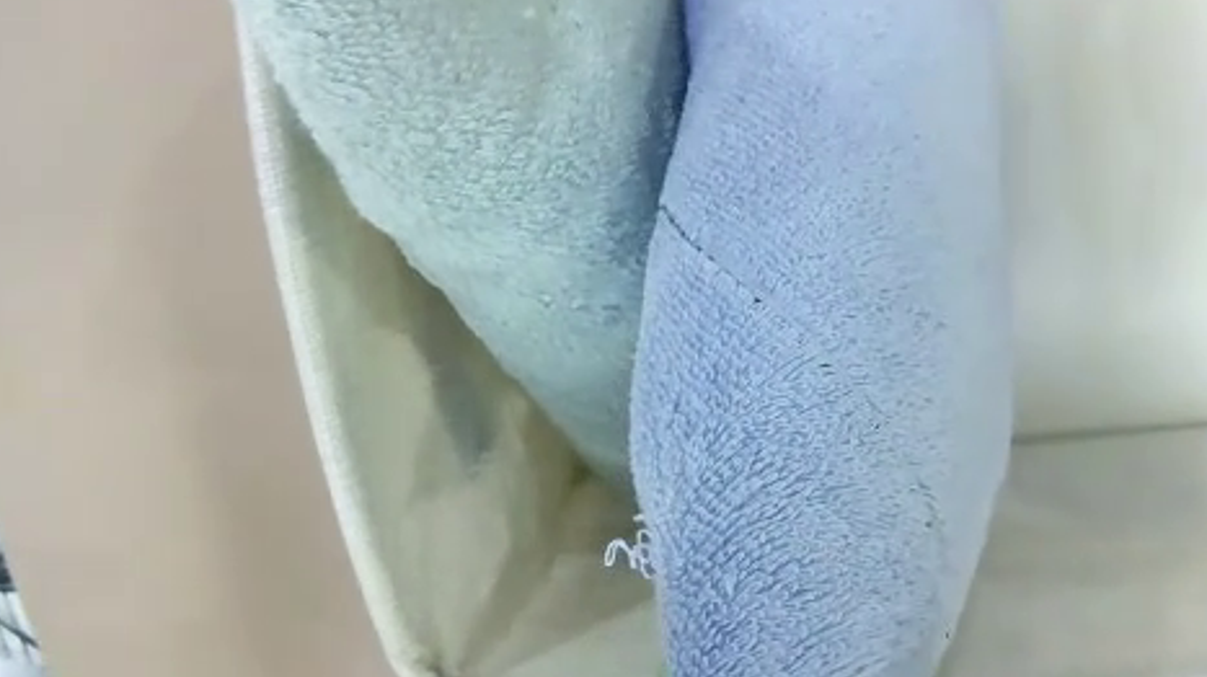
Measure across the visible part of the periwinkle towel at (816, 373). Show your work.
Real size ≈ 5.3 cm
Endpoints: (637, 373), (1009, 373)
Apparent size = 1009 − 637 = 372 px
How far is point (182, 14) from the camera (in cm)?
28.5
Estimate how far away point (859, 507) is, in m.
0.111
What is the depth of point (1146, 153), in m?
0.277
